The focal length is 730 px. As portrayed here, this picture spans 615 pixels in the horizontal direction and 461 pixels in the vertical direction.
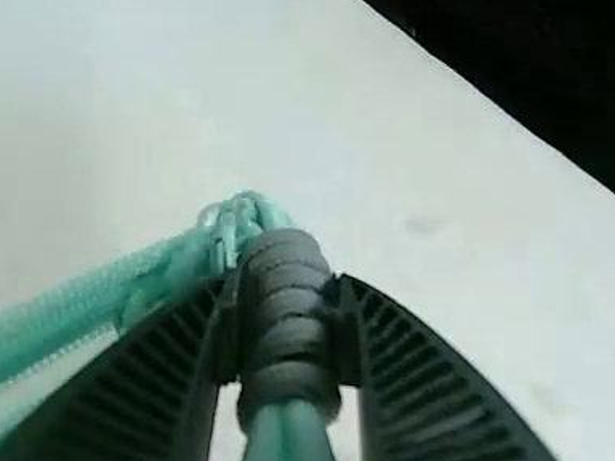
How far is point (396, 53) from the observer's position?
18.19 inches

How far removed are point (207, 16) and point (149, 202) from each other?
0.431ft

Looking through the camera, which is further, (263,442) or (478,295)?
(478,295)

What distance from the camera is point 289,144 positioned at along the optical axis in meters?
0.421

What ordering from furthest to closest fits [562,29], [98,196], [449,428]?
[562,29] → [98,196] → [449,428]

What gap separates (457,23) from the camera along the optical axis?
69.6 centimetres

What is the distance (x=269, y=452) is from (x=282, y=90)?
1.108 ft

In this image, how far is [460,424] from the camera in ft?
0.310

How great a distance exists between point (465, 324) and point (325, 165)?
0.117m

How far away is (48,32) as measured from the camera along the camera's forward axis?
403 mm

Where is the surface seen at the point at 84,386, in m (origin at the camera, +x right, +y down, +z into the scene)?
(-0.031, 0.021, 0.101)

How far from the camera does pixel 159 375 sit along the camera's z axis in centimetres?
10.5

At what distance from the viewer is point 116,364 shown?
0.107m

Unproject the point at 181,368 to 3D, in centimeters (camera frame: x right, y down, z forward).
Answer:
(-1.8, 2.0, 10.8)

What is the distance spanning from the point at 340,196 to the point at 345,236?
2.5 centimetres

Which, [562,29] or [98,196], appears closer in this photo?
[98,196]

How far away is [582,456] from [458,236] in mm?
129

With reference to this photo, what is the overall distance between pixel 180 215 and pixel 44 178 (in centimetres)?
7.2

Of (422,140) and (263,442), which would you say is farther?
(422,140)

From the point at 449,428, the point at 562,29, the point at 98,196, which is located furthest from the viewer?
the point at 562,29

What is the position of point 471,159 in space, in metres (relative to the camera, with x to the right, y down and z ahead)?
(0.101, -0.044, 0.445)

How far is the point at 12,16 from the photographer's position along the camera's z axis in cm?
39.9

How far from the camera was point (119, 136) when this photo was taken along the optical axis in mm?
395
